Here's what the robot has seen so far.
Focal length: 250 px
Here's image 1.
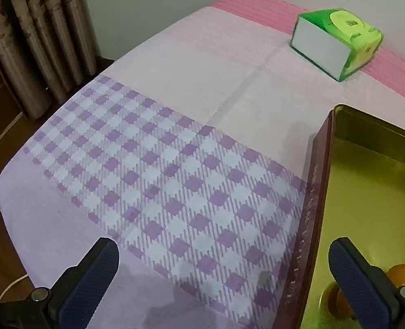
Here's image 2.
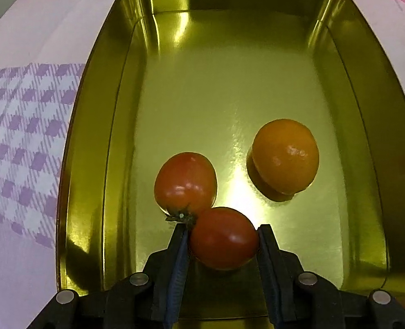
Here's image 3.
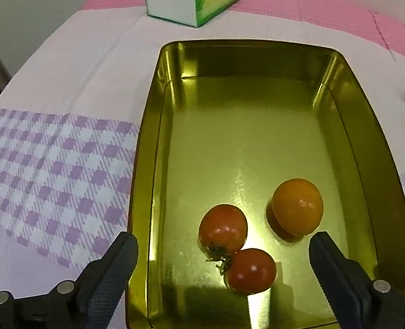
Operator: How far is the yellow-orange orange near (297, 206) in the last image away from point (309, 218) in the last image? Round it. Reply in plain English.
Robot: They're about 1 centimetre apart.
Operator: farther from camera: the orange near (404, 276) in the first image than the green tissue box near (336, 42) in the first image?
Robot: No
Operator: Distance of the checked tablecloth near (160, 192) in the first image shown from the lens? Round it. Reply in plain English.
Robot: 21 centimetres or so.
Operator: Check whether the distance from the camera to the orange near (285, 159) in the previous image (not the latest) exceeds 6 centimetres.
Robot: Yes
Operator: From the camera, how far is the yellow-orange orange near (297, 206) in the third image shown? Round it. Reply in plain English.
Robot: Roughly 15 centimetres.
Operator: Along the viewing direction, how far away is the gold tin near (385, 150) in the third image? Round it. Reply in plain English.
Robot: Approximately 15 centimetres.
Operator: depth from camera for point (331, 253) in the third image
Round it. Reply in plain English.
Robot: 8 centimetres or so.
